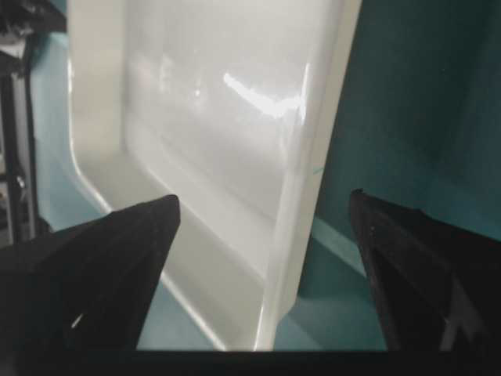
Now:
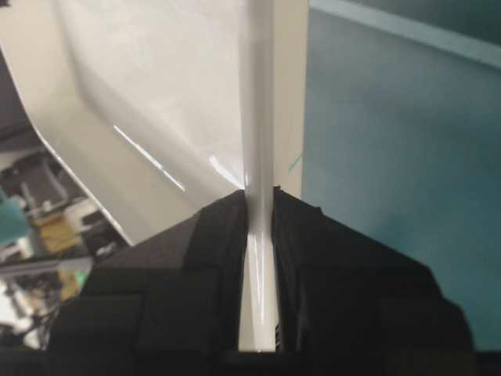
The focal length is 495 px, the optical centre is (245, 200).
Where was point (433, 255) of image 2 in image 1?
out of view
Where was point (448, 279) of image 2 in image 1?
out of view
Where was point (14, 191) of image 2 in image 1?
out of view
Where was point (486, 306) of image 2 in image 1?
out of view
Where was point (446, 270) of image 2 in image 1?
out of view
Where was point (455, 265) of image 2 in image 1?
out of view
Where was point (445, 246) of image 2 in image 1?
out of view
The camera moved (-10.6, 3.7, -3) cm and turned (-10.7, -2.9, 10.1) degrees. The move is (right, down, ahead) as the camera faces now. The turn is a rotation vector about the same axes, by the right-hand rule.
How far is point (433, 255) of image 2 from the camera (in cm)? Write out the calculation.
In image 1: out of view, so can't triangulate
Depth by eye: about 38.5 cm
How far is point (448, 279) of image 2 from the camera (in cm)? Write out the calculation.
In image 1: out of view, so can't triangulate
Depth by eye: about 38.3 cm
